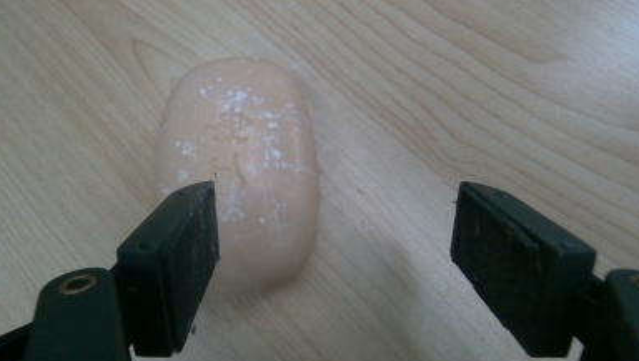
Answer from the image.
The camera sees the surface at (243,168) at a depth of 12 cm.
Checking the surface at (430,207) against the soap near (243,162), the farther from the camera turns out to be the surface at (430,207).
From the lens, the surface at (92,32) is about 17 cm away.
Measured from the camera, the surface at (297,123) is 13 cm away.
